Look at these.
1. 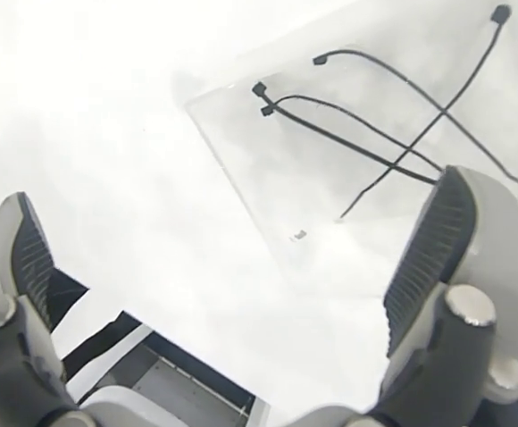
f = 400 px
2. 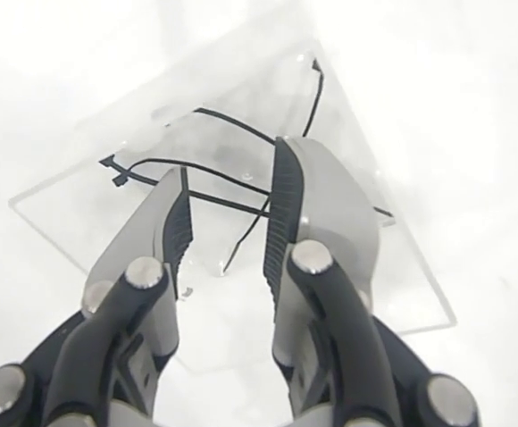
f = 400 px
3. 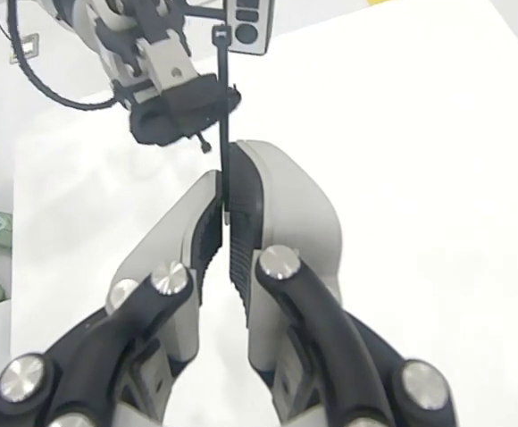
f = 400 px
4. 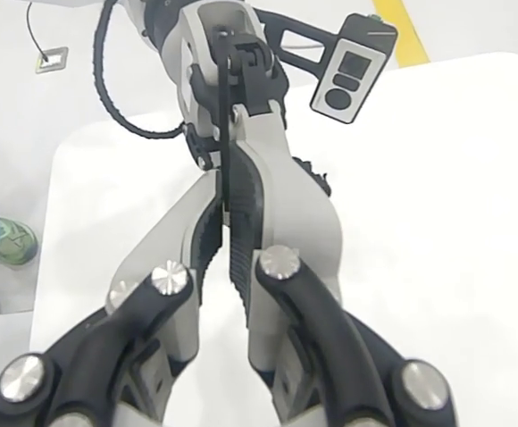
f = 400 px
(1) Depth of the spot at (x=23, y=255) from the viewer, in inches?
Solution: The depth is 45.8 inches.
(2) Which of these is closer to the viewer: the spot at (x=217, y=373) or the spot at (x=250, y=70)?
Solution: the spot at (x=250, y=70)
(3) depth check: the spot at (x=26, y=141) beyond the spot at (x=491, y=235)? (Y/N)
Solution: Y
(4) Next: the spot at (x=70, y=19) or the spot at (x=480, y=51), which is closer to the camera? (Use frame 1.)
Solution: The spot at (x=480, y=51) sits closer.
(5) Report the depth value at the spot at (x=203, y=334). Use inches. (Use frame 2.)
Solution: Somewhere near 8.7 inches.
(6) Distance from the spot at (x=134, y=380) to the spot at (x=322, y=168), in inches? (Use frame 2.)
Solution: The distance is about 2.6 inches.
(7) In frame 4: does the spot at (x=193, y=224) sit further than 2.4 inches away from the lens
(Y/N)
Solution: Y
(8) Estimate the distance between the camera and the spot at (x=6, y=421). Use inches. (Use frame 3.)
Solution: About 2.6 inches from the camera.
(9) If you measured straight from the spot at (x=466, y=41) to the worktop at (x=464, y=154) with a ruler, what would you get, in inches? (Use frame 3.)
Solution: I get 5.6 inches.
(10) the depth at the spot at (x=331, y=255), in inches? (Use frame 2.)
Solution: Close to 3.6 inches.
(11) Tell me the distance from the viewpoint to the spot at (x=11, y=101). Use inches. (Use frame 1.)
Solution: Roughly 9.6 inches from the viewpoint.
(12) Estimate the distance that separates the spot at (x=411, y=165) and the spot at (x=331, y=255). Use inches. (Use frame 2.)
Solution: The distance is about 2.7 inches.
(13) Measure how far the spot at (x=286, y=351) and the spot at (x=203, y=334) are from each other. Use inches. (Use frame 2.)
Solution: Estimated: 5.3 inches.
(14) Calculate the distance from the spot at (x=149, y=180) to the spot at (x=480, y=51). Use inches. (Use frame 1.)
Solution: I'd say 7.0 inches.
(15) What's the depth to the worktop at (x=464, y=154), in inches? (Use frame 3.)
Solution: The depth is 16.3 inches.
